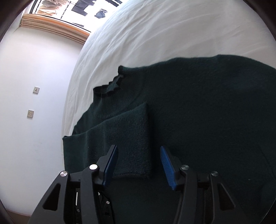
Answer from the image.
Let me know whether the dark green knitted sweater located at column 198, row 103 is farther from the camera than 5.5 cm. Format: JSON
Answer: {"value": true}
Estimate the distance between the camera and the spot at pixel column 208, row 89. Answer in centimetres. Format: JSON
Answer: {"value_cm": 9.7}
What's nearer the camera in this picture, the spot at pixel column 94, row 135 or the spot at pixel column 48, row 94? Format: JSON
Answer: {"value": "spot at pixel column 94, row 135"}
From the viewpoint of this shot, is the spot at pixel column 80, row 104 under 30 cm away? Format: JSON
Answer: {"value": false}
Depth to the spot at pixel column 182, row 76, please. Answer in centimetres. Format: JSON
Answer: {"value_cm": 12.0}
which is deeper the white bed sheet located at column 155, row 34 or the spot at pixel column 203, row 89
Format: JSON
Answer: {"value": "white bed sheet located at column 155, row 34"}
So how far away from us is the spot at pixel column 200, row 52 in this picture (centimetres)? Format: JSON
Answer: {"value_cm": 10.9}
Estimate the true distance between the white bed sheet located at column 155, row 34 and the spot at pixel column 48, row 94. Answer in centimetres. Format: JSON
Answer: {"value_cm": 155.6}
